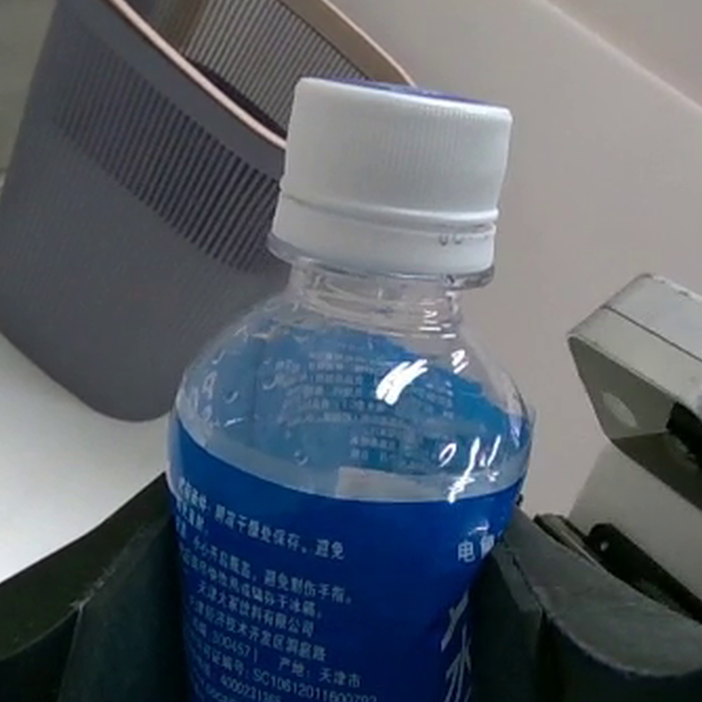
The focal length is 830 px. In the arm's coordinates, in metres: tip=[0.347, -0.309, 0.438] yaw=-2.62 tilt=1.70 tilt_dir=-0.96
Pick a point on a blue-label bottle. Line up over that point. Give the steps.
Blue-label bottle: pixel (358, 490)
Spot straight below the gripper: below the picture
Offset right in the picture ≈ -0.016 m
Offset up in the picture ≈ -0.034 m, after correcting for the viewing angle (in raw pixels, the point is above the landing spot)
Picture right, in the arm's axes = (cos(yaw), sin(yaw)) = (cos(-2.62), sin(-2.62)) = (-0.867, -0.498)
Picture up, in the arm's axes = (-sin(yaw), cos(yaw)) = (0.498, -0.867)
Move = offset right * picture right + offset up * picture up = -0.016 * (-0.867, -0.498) + (-0.034) * (0.498, -0.867) = (-0.003, 0.037) m
Goal = tip + move = (0.347, -0.309) + (-0.003, 0.037) = (0.344, -0.272) m
Length of the move = sqrt((-0.003)^2 + 0.037^2) = 0.037 m
Lined up before moving (within 0.02 m)? 0.037 >= 0.02, so no
